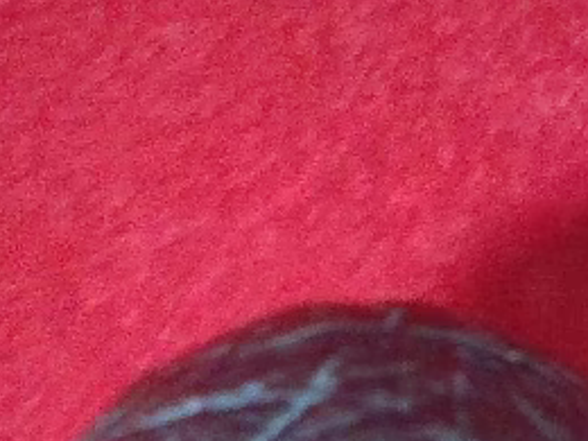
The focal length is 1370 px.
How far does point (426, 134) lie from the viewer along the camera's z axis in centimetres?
14.8

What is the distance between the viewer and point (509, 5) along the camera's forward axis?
0.469 ft

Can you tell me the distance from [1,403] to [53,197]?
27mm

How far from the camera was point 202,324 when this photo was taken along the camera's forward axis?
0.517 ft

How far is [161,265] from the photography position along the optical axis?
156 millimetres

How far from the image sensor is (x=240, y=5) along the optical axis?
0.15 metres

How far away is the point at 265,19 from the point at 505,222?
34mm

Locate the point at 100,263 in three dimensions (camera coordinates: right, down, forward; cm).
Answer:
(-2.2, 0.5, 15.7)

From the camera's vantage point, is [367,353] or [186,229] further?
[186,229]

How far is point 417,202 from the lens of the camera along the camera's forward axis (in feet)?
0.49

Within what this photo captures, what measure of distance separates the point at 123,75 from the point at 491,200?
0.138 feet

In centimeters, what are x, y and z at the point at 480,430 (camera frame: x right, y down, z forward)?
(1.2, 1.3, 8.6)

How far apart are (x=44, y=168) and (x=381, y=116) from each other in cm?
3.8

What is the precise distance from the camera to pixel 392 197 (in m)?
0.15

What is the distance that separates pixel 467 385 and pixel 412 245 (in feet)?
0.21

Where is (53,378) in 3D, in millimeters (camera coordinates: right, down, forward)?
(-28, 19, 162)

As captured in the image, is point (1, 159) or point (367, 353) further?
point (1, 159)

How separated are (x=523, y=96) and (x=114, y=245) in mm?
48

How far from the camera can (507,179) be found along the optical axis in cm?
14.8

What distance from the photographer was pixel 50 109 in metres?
0.15

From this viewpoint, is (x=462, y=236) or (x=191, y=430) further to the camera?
(x=462, y=236)
